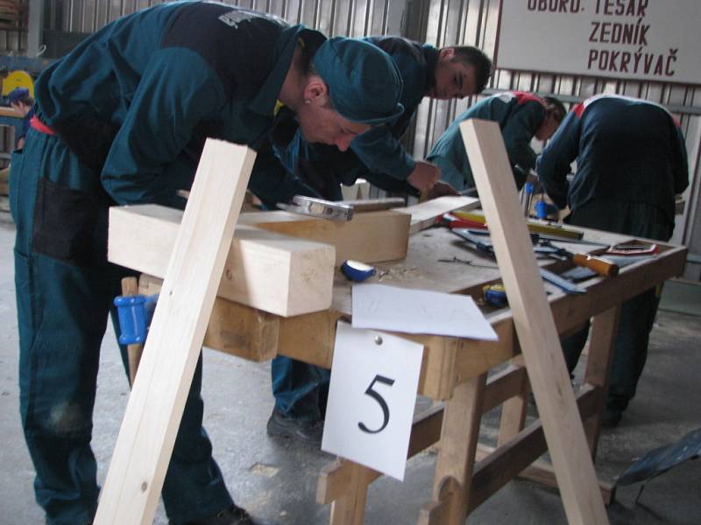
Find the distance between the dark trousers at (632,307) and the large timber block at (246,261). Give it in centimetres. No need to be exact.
245 cm.
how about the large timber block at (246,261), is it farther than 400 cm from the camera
No.
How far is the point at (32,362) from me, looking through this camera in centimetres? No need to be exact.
284 cm.
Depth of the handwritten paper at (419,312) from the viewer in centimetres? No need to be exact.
230 cm.
